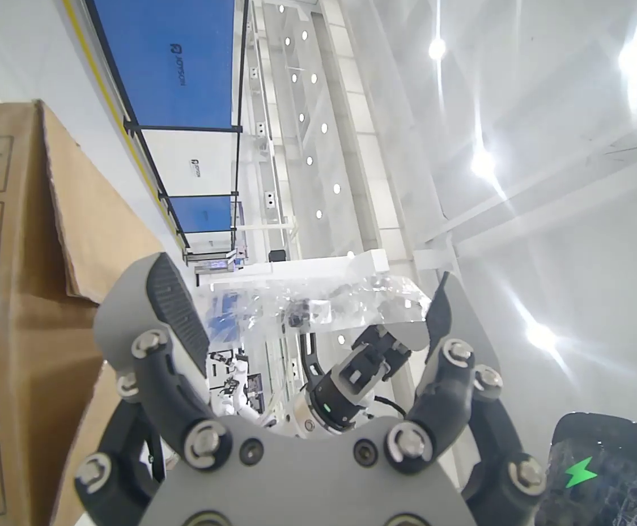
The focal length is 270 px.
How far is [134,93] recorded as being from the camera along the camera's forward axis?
2.237 meters

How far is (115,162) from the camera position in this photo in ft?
7.652

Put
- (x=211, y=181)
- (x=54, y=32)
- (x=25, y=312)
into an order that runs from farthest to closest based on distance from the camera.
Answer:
(x=211, y=181), (x=54, y=32), (x=25, y=312)

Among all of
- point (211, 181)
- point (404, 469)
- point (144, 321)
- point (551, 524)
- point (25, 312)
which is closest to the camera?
point (404, 469)

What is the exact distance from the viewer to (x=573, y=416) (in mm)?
450

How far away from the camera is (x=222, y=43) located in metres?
2.004

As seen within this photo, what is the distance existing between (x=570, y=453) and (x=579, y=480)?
5.4cm

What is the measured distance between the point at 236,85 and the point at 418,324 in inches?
114.42

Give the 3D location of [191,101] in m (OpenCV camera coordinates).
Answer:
(-1.201, -1.530, 2.451)

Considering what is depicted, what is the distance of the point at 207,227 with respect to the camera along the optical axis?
512.4cm

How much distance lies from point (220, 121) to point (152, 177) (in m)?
1.349

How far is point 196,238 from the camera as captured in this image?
5.550m

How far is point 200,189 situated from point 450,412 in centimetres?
430.5

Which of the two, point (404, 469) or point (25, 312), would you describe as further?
point (25, 312)

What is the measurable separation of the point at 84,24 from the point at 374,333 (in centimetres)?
276.4

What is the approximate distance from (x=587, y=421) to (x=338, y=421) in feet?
1.508

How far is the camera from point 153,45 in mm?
1895

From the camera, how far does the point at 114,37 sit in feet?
5.830

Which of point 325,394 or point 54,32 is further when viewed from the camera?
point 54,32

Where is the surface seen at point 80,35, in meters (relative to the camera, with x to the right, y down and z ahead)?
(-1.602, -1.529, 1.603)

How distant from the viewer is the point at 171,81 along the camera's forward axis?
2.218 m

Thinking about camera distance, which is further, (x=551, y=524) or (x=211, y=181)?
(x=211, y=181)

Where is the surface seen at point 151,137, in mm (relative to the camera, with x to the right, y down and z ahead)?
(-1787, -1343, 2757)
